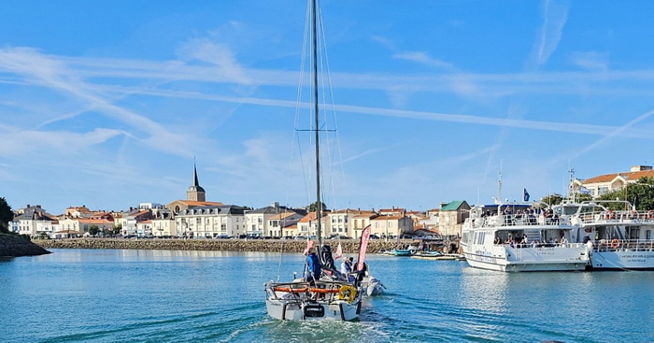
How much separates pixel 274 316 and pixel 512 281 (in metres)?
26.4

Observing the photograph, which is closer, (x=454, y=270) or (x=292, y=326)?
(x=292, y=326)

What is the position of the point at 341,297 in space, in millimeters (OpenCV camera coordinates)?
(604, 5262, 29000)

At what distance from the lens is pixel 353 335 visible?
27109 mm

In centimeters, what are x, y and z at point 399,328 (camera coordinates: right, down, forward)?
(308, 668, 2958)

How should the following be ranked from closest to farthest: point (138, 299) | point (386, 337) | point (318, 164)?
point (386, 337) → point (318, 164) → point (138, 299)

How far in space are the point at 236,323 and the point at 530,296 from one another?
19.4 meters

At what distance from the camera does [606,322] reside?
3222 cm

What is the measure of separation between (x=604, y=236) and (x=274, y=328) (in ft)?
138

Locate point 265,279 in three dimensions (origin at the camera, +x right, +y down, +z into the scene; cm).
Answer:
(-512, 907, 5816)

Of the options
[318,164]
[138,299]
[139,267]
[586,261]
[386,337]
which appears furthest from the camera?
[139,267]

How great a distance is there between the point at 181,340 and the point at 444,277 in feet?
116

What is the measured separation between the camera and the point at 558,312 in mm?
35062

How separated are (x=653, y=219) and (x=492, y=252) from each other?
14.7 m

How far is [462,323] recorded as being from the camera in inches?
1220

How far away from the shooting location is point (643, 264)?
58.2 meters

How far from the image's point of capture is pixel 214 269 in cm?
7350

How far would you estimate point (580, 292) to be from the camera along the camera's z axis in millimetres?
43625

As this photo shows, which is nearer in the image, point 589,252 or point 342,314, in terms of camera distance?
point 342,314

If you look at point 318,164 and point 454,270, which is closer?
point 318,164

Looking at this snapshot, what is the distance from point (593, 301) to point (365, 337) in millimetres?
18464

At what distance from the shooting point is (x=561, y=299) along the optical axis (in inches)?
1577

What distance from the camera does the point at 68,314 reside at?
36.6m
